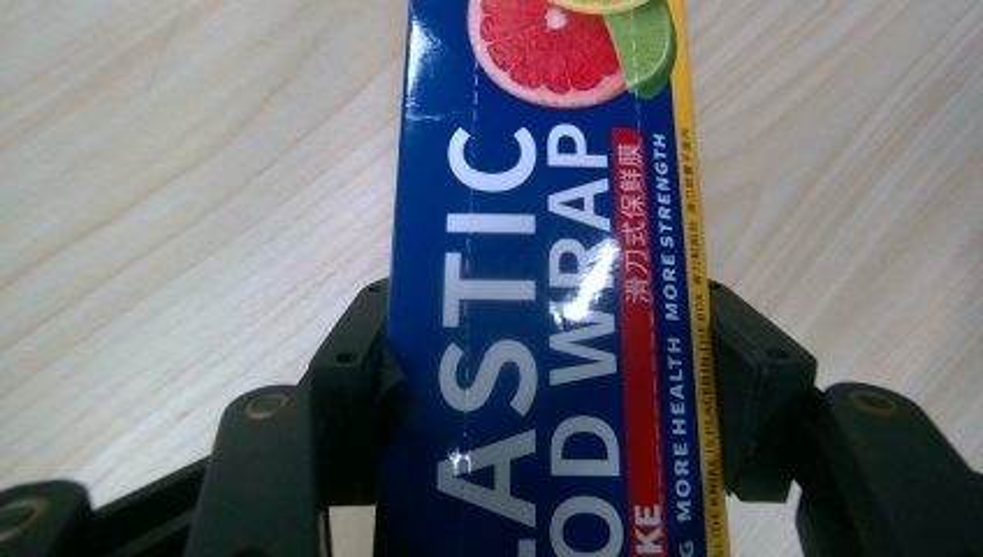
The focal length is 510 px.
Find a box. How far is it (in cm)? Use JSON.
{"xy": [550, 458], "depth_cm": 7.7}
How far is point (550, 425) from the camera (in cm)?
7.8
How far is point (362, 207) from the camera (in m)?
0.16
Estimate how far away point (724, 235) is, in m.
0.18
